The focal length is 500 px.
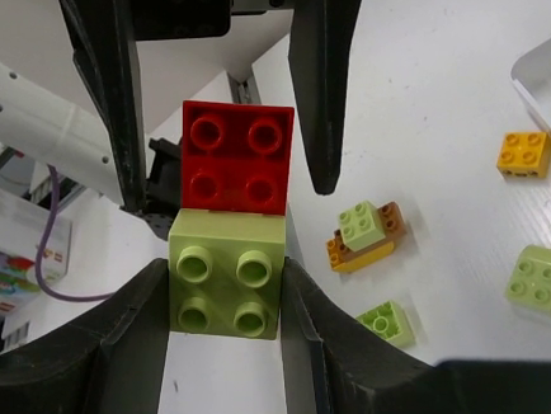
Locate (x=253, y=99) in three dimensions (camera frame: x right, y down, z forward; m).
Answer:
(-0.033, -0.157, 0.730)

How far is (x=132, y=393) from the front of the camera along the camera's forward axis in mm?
94

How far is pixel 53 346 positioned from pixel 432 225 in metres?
0.404

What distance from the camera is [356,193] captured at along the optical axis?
0.515 meters

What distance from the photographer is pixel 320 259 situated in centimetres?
50.6

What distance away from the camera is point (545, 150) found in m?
0.395

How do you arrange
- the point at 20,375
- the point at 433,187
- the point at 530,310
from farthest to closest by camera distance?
1. the point at 433,187
2. the point at 530,310
3. the point at 20,375

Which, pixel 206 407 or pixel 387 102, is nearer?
pixel 206 407

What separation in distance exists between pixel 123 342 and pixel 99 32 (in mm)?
86

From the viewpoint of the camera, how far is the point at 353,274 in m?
0.473

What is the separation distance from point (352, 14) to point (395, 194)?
355 mm

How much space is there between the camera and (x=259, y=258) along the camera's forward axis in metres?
0.130

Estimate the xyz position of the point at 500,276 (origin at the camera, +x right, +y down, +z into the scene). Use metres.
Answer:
(0.171, 0.053, 0.388)

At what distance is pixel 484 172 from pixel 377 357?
1.298ft

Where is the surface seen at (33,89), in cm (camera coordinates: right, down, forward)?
(-21.4, -10.4, 42.6)

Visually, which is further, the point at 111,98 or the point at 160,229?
the point at 160,229

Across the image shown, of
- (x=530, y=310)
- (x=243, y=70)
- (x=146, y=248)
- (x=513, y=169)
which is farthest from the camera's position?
(x=243, y=70)

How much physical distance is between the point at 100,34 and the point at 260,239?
7.0cm

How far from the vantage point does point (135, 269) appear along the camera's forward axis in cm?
70.4

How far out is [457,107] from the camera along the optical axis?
0.482 m

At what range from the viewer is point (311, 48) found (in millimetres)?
152

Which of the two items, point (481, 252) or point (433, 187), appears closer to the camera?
point (481, 252)

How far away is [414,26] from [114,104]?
20.00 inches
